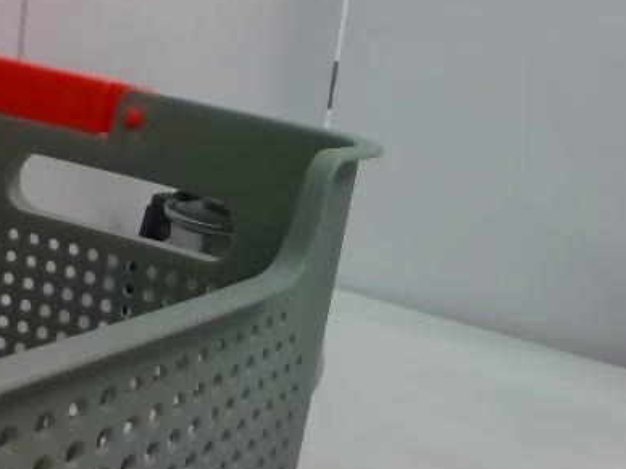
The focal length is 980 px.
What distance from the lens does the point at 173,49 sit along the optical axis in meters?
0.682

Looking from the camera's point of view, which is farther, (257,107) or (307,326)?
(257,107)

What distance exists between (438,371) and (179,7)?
316 millimetres

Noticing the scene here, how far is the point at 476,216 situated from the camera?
2.864 feet

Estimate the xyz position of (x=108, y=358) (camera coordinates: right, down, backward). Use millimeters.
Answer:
(-43, 26, -210)

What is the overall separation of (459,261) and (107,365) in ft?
2.261

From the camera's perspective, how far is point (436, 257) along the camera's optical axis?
2.924ft

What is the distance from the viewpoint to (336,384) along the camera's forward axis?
0.661 meters

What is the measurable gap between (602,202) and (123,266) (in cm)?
52.5

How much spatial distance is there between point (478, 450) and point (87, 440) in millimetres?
397

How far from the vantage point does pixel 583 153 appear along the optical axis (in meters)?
0.833

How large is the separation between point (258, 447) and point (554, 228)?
588mm

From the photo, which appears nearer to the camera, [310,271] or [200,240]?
[310,271]

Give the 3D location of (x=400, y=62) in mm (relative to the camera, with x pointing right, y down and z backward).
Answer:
(79, -155, -878)

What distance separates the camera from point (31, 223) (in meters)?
0.443

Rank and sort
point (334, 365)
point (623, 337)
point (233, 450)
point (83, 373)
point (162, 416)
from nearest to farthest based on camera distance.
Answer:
1. point (83, 373)
2. point (162, 416)
3. point (233, 450)
4. point (334, 365)
5. point (623, 337)

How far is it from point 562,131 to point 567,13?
98 mm

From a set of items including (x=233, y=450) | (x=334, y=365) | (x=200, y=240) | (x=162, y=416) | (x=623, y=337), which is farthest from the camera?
(x=623, y=337)

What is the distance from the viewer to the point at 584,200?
2.750 ft

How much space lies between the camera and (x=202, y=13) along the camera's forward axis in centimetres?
70.3

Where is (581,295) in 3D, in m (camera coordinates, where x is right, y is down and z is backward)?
(0.236, 0.054, -0.850)

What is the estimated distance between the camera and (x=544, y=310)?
863 mm

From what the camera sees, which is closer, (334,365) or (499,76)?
(334,365)
